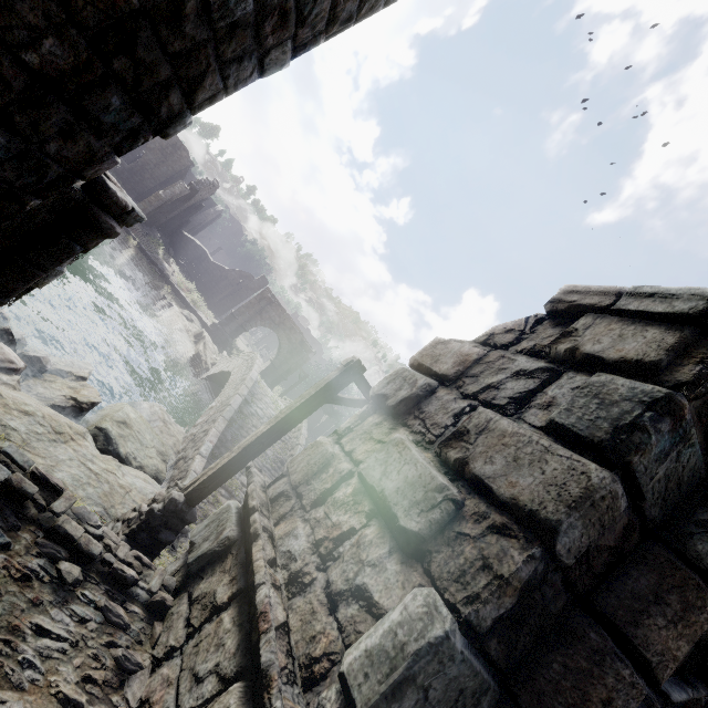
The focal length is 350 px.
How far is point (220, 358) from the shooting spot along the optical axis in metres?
24.9

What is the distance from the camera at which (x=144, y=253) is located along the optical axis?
27.3 meters

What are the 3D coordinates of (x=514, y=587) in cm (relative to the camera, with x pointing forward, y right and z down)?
(190, 87, 126)

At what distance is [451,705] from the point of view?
1837 mm

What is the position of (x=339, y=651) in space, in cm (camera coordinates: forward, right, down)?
(207, -9, 174)

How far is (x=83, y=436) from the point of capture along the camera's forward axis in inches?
286

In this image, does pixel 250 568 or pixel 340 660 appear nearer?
pixel 340 660

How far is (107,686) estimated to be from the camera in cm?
249

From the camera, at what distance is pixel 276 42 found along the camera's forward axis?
115 inches

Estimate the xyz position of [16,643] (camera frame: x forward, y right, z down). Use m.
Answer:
(2.21, -2.11, 1.80)

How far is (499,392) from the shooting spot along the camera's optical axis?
308cm

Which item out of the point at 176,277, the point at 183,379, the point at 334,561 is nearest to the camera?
the point at 334,561

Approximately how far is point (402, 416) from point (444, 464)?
88cm

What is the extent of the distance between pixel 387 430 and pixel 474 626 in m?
1.83

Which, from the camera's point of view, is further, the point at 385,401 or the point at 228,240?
the point at 228,240

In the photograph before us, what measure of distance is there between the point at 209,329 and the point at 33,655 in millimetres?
29122

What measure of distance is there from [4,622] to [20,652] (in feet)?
0.68

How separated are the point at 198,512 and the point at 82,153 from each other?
986 cm

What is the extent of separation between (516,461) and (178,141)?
44.5m

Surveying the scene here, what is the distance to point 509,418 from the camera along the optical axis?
2770 mm

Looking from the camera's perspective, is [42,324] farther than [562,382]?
Yes

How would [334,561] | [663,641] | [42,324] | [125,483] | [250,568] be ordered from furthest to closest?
[42,324]
[125,483]
[250,568]
[334,561]
[663,641]

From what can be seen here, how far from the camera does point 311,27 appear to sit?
3021mm
